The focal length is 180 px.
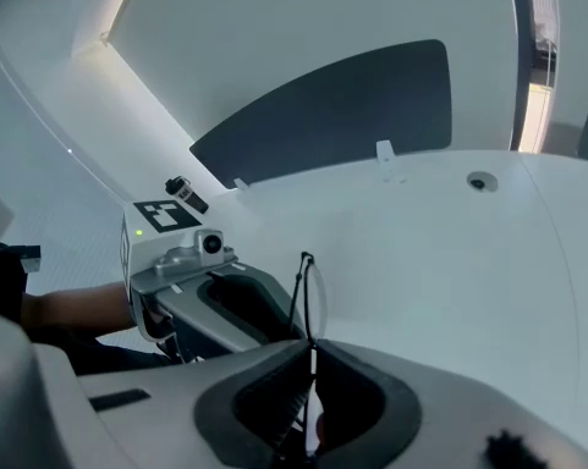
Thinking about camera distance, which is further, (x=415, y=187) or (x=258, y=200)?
(x=258, y=200)

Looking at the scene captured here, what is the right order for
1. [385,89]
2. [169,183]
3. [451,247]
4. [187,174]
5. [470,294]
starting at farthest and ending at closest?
[187,174], [169,183], [385,89], [451,247], [470,294]

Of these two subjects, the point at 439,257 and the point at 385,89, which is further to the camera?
the point at 385,89

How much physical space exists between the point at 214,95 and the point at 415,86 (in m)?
0.632

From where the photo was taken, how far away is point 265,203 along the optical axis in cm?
57.1

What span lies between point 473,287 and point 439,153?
1.108 feet

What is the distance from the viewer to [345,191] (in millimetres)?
431

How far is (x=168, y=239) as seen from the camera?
144 mm

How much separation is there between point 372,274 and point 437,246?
120 millimetres

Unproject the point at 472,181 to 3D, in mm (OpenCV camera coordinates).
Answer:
(360, -117, 271)

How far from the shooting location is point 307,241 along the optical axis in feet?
1.302

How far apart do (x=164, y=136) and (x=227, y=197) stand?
408 mm

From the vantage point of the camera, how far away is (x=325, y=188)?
1.548 ft

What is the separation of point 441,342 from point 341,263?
0.675 ft

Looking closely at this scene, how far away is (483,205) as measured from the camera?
0.236 m

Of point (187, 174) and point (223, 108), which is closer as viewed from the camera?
point (223, 108)

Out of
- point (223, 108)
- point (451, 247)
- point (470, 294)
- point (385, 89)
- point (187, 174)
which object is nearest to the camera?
point (470, 294)

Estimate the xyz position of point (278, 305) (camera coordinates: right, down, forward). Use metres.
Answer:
(-0.013, 0.057, 0.141)

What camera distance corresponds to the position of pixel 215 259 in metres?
0.170

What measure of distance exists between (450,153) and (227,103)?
709 millimetres

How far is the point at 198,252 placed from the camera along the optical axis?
0.159m

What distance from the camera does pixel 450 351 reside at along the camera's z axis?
0.533 feet

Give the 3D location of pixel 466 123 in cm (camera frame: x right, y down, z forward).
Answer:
(38.3, -26.4, 28.2)
